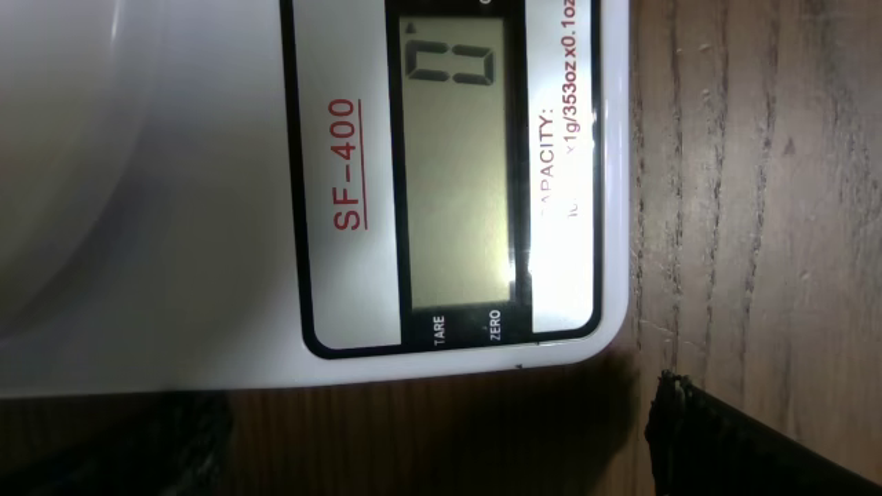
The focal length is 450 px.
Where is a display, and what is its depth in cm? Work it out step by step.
Pixel: (451, 46)
Edges: (406, 162), (507, 158)
Apparent span = √((507 − 406)² + (162 − 158)²) = 101 px
Actual span ≈ 2.0 cm
Distance from the camera = focal length × actual span / apparent span = 450 × 2.0 / 101 = 8.9 cm
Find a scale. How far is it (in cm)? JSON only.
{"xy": [317, 186], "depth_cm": 8.2}
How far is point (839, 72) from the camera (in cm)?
10.2
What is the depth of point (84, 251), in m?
0.078
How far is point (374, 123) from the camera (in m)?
0.083
